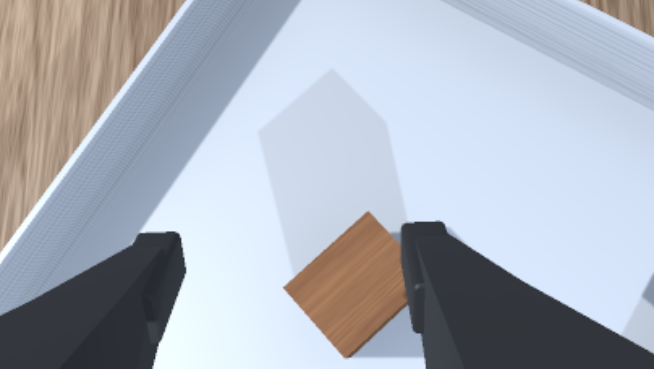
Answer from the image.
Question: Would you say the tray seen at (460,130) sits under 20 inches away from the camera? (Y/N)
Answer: Y

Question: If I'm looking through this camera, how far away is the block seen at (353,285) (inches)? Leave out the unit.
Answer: 9.4

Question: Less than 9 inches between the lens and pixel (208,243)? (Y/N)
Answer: N

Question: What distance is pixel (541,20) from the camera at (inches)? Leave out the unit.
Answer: 11.3

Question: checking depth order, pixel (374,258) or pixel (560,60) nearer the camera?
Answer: pixel (374,258)

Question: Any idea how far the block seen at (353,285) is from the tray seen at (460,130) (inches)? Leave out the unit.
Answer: 4.1

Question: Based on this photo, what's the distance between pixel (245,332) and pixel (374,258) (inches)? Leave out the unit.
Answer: 3.2

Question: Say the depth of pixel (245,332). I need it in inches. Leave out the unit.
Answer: 11.4

